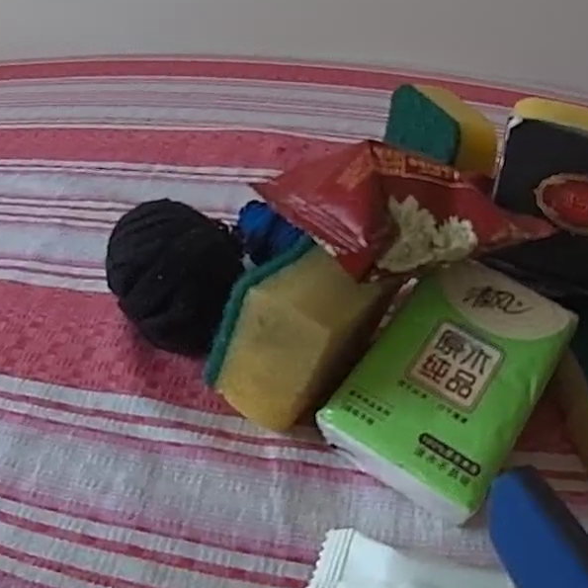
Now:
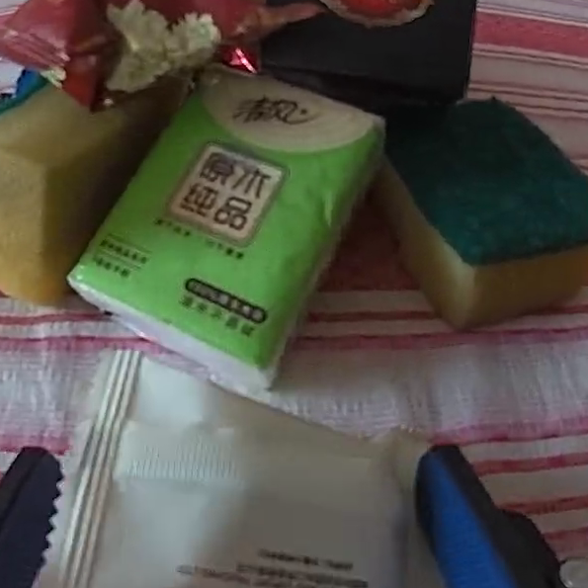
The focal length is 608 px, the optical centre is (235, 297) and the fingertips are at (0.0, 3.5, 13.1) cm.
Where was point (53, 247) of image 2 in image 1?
[310, 390]
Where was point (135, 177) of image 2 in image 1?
[379, 339]
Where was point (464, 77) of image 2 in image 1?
out of view
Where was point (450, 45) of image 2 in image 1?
out of view
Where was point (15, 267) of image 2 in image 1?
[267, 398]
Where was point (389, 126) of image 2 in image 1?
[580, 321]
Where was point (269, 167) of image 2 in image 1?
[491, 349]
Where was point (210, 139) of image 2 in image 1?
[445, 318]
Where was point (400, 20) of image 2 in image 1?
out of view
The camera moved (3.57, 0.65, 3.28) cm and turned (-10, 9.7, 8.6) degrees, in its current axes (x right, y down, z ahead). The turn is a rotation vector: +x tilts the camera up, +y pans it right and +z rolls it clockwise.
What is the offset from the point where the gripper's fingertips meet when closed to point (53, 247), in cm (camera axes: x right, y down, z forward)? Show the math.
In image 1: (310, 390)
Lens distortion: small
Corrected for the turn = (310, 390) rotated by (10, -9.7, -8.6) degrees = (211, 279)
Disparity in x = 211 - 53 = 158 px
Pixels from centre = 211 - 235 = -24 px
Depth = (focal length × move right - pixels from centre × move ahead) / disparity = (608 × 3.57 - (-24) × 3.28) / 158 = (2170.56 - (-78.72)) / 158 = 2249.28 / 158 = 14.2 cm
Right of the camera ≈ -4.4 cm
Down from the camera ≈ -1.2 cm
Offset = (right, down, depth) - fingertips = (-4.4, -1.2, 14.2) - (0.0, 3.5, 13.1) = (-4.4, -4.7, 1.1) cm
Is that point where the fingertips would close? no
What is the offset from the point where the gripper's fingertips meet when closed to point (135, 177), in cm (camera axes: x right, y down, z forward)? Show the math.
In image 1: (379, 339)
Lens distortion: small
Corrected for the turn = (379, 339) rotated by (10, -9.7, -8.6) degrees = (271, 219)
Disparity in x = 271 - 135 = 136 px
Pixels from centre = 271 - 235 = 36 px
Depth = (focal length × move right - pixels from centre × move ahead) / disparity = (608 × 3.57 - 36 × 3.28) / 136 = (2170.56 - 118.08) / 136 = 2052.48 / 136 = 15.1 cm
Right of the camera = (x - centre x) × depth / focal length = (135 - 235) × 15.1 / 608 = -2.5 cm
Down from the camera = (y - centre y) × depth / focal length = (177 - 297) × 15.1 / 608 = -3.0 cm
Offset = (right, down, depth) - fingertips = (-2.5, -3.0, 15.1) - (0.0, 3.5, 13.1) = (-2.5, -6.5, 2.0) cm
Is that point where the fingertips would close? no
